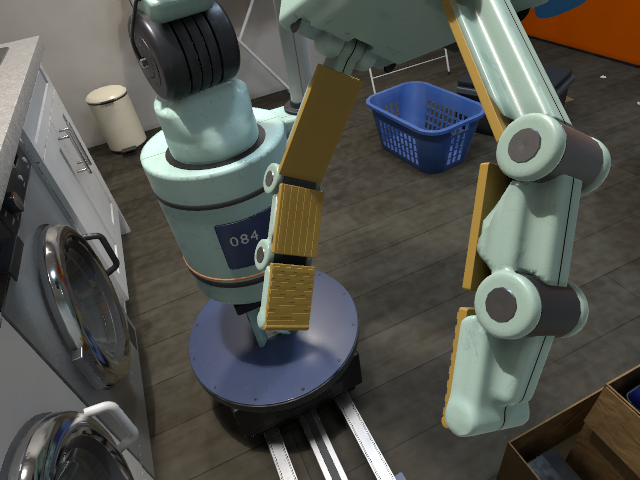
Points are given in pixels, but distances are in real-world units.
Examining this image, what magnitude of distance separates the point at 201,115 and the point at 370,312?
1027 millimetres

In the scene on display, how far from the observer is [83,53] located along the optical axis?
2681mm

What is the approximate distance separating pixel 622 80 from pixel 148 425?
3160 mm

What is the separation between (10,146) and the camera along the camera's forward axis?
2.907 feet

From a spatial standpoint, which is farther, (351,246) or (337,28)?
(351,246)

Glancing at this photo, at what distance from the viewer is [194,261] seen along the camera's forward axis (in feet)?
3.042

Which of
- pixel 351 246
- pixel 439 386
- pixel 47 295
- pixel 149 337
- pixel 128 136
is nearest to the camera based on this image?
pixel 47 295

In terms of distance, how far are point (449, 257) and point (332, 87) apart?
1.564 m

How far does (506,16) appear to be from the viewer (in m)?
0.160

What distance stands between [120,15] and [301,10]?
2979 millimetres

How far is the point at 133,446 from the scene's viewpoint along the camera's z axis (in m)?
1.131

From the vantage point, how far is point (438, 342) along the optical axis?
1438 millimetres

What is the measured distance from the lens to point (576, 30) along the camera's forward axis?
309.0 cm

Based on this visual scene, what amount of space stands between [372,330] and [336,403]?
0.306 metres

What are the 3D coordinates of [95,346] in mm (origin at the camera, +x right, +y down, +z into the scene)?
(-515, 244, 998)

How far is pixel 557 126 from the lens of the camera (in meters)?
0.128

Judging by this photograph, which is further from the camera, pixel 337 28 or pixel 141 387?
pixel 141 387

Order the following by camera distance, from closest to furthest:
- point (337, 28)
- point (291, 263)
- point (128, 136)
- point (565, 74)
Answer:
point (337, 28) < point (291, 263) < point (565, 74) < point (128, 136)

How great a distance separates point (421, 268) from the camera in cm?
170.4

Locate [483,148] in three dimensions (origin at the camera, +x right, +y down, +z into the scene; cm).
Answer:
(86.7, -48.5, 230.9)

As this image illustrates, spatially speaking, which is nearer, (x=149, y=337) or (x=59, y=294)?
(x=59, y=294)

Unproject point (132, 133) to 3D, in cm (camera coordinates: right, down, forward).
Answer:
(-120.3, -68.4, 279.5)

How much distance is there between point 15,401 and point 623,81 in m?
3.313
